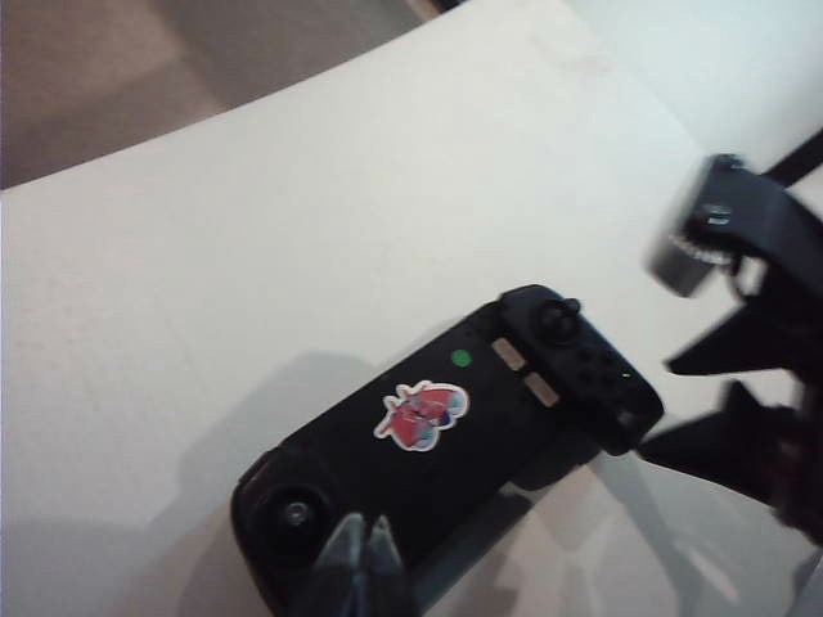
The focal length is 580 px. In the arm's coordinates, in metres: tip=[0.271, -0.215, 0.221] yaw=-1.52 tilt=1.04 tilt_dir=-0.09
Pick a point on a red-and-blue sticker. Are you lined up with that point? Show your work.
Red-and-blue sticker: pixel (423, 410)
Where the gripper would land if it went straight down: (287, 607)
Gap right in the picture ≈ 0.053 m
Gap up in the picture ≈ 0.087 m
Picture right, in the arm's axes = (cos(yaw), sin(yaw)) = (cos(-1.52), sin(-1.52)) = (0.051, -0.999)
Picture up, in the arm's axes = (-sin(yaw), cos(yaw)) = (0.999, 0.051)
Move = gap right * picture right + gap up * picture up = 0.053 * (0.051, -0.999) + 0.087 * (0.999, 0.051) = (0.090, -0.049) m
Goal = tip + move = (0.271, -0.215) + (0.090, -0.049) = (0.361, -0.264) m
Distance to move = sqrt(0.090^2 + (-0.049)^2) = 0.102 m
Lined up (within 0.02 m)? 0.102 >= 0.02, so no
